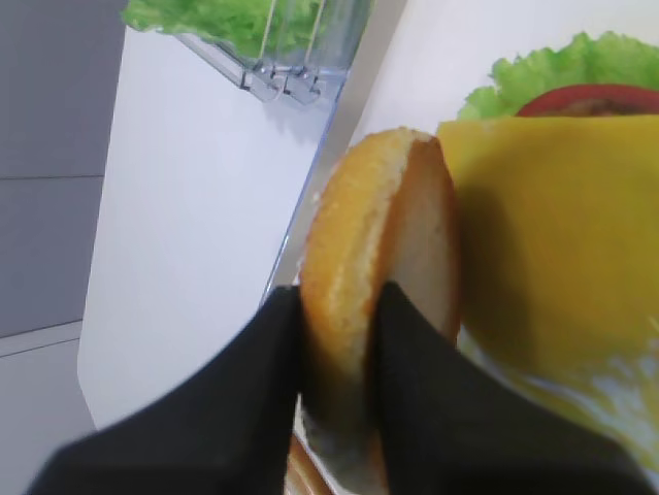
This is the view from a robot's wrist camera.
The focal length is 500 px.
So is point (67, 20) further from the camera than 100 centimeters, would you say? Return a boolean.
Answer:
false
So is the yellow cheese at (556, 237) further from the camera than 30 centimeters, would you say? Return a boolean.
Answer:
false
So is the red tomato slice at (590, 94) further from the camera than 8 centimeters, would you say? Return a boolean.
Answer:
true
